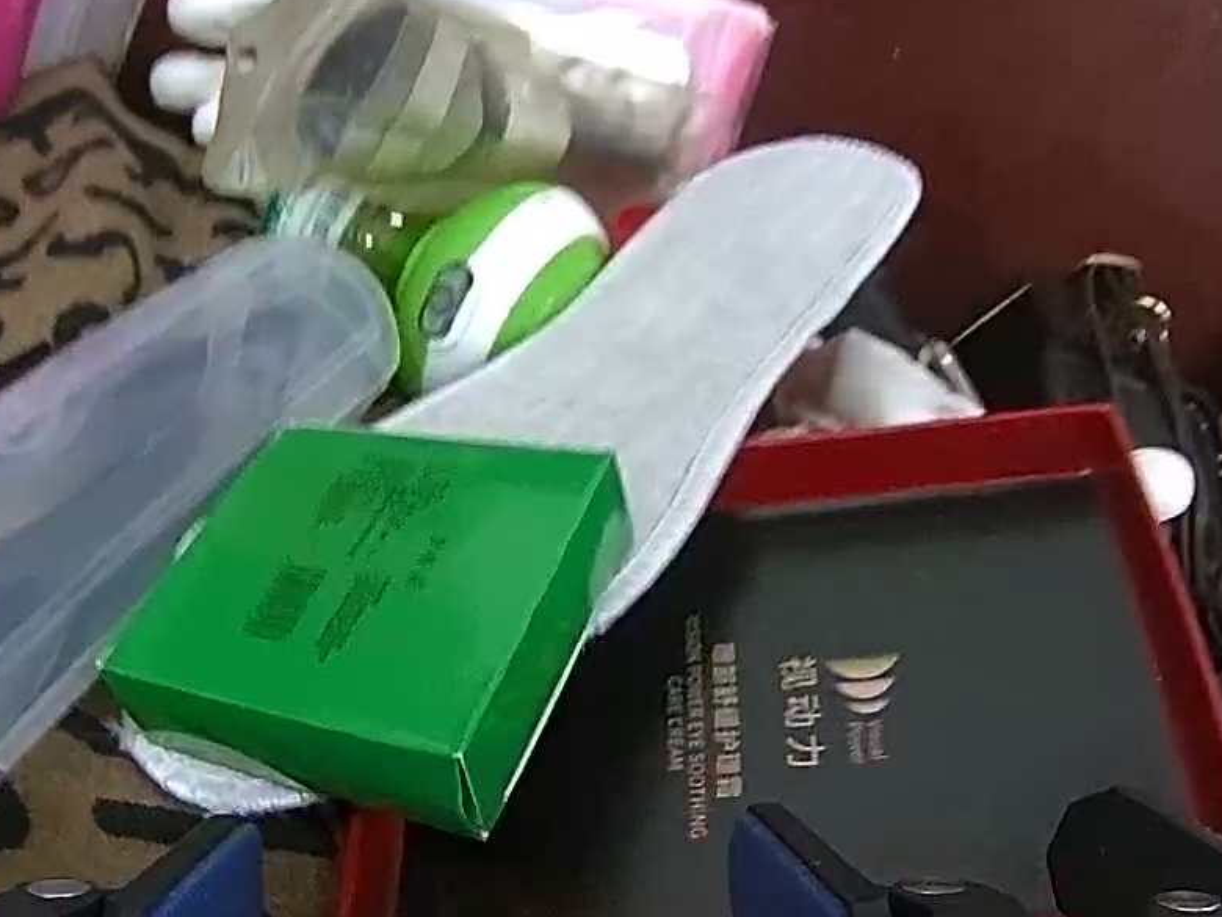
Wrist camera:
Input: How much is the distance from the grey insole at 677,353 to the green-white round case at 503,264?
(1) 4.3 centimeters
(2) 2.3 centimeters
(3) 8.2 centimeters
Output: (1) 4.3 centimeters
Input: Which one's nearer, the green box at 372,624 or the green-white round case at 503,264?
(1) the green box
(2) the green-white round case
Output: (1) the green box
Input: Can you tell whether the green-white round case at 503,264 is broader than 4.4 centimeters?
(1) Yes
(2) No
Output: (2) No
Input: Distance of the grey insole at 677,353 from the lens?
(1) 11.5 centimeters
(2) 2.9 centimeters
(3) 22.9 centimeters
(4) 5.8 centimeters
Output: (3) 22.9 centimeters
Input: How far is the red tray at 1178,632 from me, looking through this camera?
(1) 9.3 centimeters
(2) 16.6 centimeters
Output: (2) 16.6 centimeters
